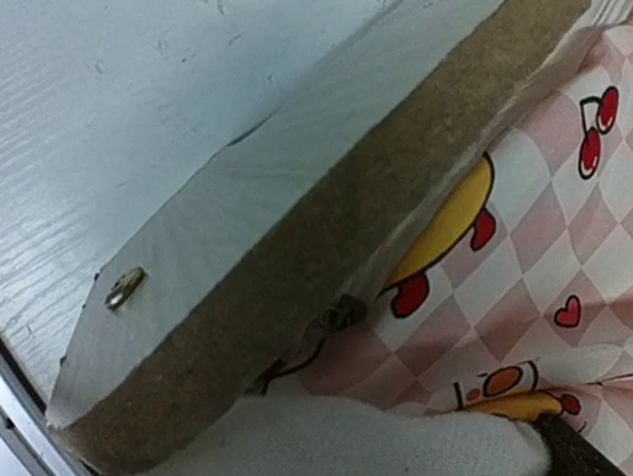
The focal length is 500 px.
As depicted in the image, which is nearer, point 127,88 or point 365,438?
point 365,438

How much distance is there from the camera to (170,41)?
0.19 meters

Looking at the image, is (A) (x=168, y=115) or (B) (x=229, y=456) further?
(A) (x=168, y=115)

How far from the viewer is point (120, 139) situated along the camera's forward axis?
188mm

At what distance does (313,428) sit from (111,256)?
5.72 inches

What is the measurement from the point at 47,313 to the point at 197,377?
0.15m

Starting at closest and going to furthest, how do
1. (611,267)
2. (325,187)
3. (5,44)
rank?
(325,187) < (611,267) < (5,44)

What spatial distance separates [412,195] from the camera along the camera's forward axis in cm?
7.0

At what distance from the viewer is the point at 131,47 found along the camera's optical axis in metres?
0.18

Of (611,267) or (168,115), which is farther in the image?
(168,115)

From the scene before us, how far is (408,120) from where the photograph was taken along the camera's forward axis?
0.07 metres

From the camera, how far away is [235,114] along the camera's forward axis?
0.662 ft

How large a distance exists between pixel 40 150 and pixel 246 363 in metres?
0.16

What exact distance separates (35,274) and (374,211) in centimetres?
16.9

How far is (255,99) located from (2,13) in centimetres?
11.7

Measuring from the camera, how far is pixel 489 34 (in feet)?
0.23

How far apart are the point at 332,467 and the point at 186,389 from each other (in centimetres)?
2.5

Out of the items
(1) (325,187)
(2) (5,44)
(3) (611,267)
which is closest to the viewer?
(1) (325,187)

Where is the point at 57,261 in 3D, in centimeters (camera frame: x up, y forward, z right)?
(-1.1, 18.6, -10.5)

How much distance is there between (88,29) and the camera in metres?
0.18

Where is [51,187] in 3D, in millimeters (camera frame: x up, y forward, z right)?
(19, 181, -107)

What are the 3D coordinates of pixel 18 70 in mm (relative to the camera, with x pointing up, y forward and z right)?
(64, 170, -122)

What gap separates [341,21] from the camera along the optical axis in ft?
0.69
